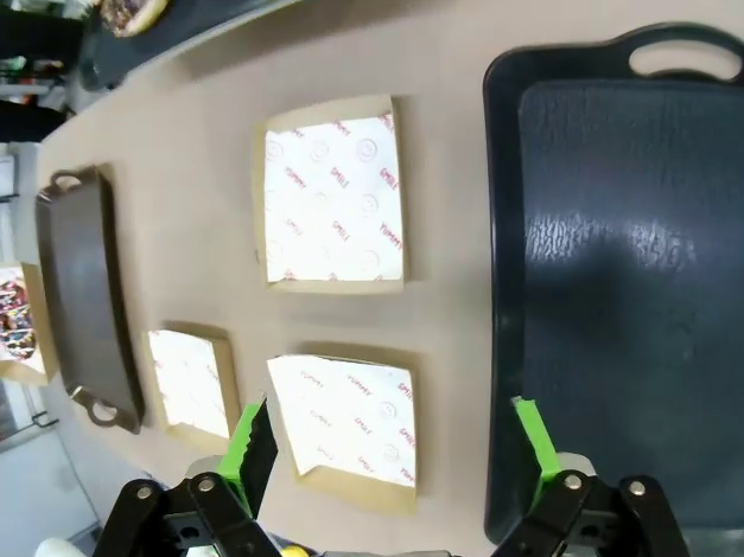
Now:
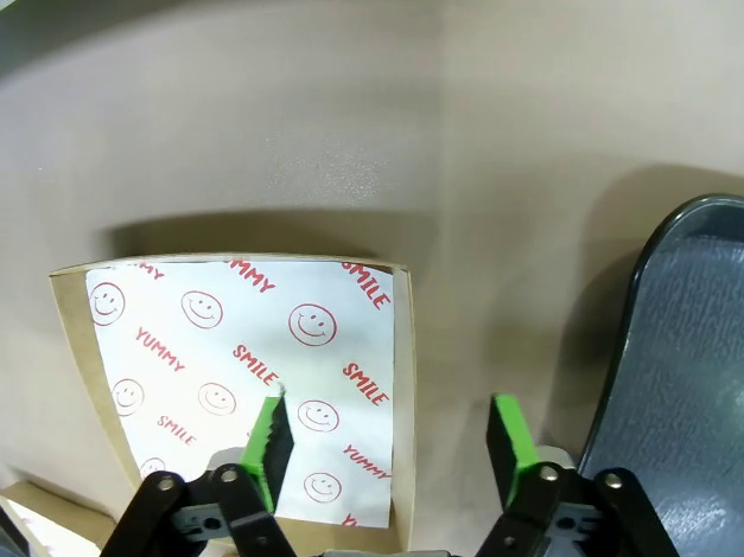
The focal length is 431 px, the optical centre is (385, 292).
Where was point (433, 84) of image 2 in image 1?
[410, 42]
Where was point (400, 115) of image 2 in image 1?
[399, 56]
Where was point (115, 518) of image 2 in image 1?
[233, 337]
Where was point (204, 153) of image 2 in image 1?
[325, 81]
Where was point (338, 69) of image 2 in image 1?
[376, 43]
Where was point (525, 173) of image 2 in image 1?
[450, 69]
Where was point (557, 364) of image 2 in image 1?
[485, 160]
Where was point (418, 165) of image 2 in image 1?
[407, 73]
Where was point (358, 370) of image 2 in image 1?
[386, 169]
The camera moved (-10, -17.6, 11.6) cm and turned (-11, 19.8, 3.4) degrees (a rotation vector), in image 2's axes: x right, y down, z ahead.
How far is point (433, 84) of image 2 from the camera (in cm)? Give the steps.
Match in image 1: (410, 42)
Lens distortion: too large to triangulate
Depth by eye ~ 11.9 cm
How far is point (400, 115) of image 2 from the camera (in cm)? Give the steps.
Match in image 1: (399, 56)
Lens distortion: too large to triangulate
Depth by eye ~ 12.4 cm
